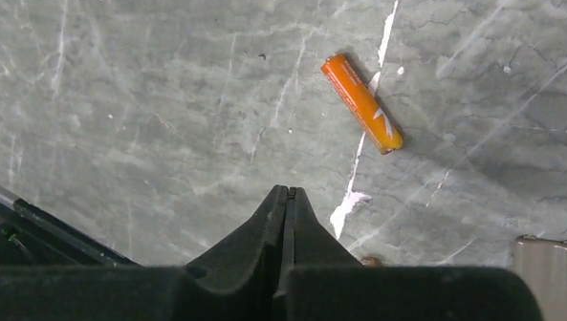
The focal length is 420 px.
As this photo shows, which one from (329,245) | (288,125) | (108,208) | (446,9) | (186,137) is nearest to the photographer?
(329,245)

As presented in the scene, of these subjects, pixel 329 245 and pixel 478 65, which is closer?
pixel 329 245

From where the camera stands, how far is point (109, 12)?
212mm

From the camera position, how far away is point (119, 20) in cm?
21.1

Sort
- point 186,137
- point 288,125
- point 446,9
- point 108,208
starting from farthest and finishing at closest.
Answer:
point 108,208 → point 186,137 → point 288,125 → point 446,9

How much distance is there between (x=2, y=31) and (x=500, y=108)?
0.943 feet

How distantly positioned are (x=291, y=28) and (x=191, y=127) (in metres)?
0.08

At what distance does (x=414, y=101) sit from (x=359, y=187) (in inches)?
1.91

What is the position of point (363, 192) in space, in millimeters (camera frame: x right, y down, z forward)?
(36, 14, 186)

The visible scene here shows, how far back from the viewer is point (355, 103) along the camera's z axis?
160mm

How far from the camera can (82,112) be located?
26.0cm

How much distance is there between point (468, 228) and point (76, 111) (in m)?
0.23

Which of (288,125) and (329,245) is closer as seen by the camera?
(329,245)

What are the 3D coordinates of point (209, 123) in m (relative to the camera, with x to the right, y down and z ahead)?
(-0.037, -0.019, 0.213)

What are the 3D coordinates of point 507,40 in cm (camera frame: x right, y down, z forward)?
(7.4, -4.0, 13.1)

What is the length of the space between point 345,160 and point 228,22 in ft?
0.26

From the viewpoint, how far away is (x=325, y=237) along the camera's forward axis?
94mm

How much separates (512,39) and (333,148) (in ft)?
0.27

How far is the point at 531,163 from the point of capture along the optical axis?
0.14 metres

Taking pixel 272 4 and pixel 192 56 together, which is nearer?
pixel 272 4

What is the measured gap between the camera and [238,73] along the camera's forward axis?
0.19 metres

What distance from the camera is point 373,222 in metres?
0.19

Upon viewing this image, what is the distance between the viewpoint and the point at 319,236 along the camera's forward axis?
0.09m
